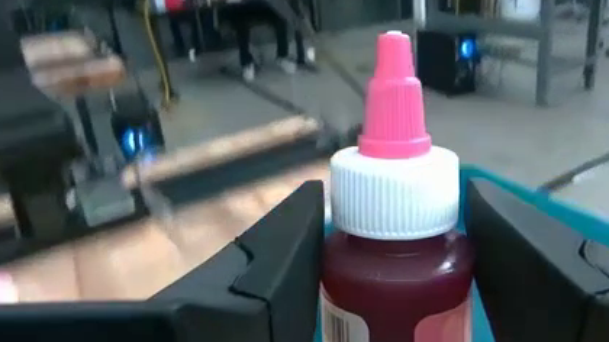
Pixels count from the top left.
Suppose the picture is drawn on a screen starting at its bottom row. Which shows up first, the pink cap @ (x=393, y=138) or the pink-tipped plastic squeeze bottle @ (x=396, y=305)?

the pink-tipped plastic squeeze bottle

Scanning this photo from bottom to top, which do you reach first, the pink-tipped plastic squeeze bottle @ (x=396, y=305) or the white cap @ (x=393, y=194)?

the pink-tipped plastic squeeze bottle

With pixel rows counted downward from the top edge, which has the smaller row number, the pink cap @ (x=393, y=138) or the white cap @ (x=393, y=194)?

the pink cap

